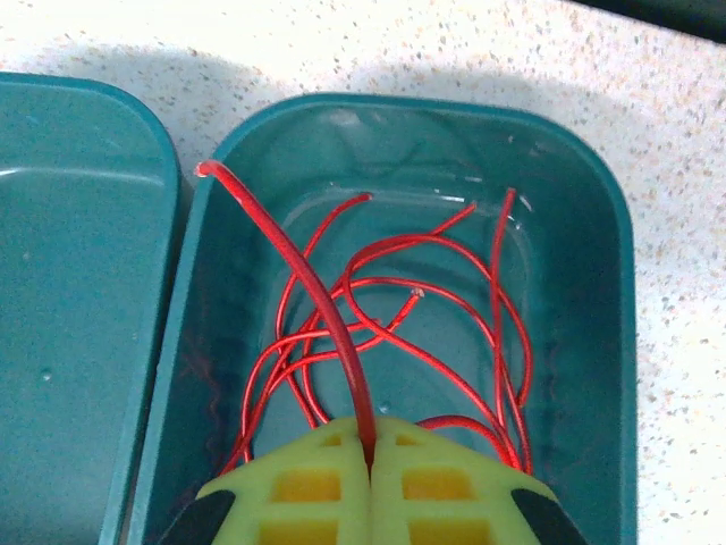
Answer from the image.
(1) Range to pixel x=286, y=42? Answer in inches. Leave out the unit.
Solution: 10.1
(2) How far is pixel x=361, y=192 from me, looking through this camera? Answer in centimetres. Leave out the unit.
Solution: 22.7
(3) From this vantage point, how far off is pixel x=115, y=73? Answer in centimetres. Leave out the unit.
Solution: 25.5
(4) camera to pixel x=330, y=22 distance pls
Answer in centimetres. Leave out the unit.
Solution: 25.9
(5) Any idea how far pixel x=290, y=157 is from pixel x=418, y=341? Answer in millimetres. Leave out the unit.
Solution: 105
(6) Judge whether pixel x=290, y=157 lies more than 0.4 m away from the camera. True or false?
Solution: False.
